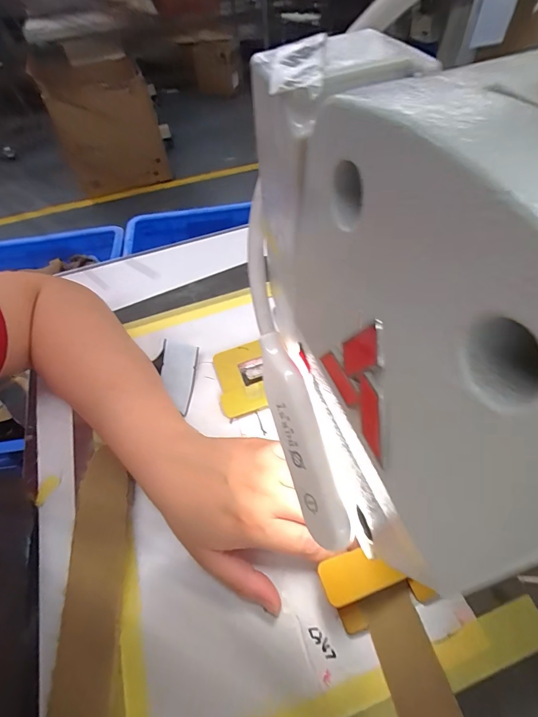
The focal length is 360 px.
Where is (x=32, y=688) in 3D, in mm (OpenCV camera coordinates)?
(-140, 195, 216)

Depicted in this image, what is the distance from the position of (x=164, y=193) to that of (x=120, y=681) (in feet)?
7.662

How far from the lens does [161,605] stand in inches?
9.59

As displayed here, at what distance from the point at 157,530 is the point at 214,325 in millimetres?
199

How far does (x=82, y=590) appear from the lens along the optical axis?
24.3cm

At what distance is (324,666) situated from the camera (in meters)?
0.218

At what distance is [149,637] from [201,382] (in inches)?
7.49

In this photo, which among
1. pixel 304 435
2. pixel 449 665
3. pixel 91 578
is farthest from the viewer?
pixel 91 578

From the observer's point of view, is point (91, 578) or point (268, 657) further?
point (91, 578)

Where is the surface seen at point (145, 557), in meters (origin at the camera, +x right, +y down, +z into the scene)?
(-0.087, 0.141, 0.258)

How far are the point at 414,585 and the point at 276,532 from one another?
3.83 inches

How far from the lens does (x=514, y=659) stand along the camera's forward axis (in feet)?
0.699

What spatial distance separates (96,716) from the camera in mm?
210

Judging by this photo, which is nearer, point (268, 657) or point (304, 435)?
point (304, 435)

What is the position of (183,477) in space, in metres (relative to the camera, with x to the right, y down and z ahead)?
(-0.057, 0.080, 0.244)

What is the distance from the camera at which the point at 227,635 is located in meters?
0.233

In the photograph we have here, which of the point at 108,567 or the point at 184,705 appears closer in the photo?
the point at 184,705

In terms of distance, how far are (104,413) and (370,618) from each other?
23.0 cm

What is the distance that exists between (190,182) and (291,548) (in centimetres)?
219.4

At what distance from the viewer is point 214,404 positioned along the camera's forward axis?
0.324m

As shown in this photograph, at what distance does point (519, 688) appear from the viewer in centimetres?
20.6

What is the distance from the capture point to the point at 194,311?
39.5 cm

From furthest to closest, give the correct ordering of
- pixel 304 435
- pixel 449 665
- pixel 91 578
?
pixel 91 578 → pixel 449 665 → pixel 304 435
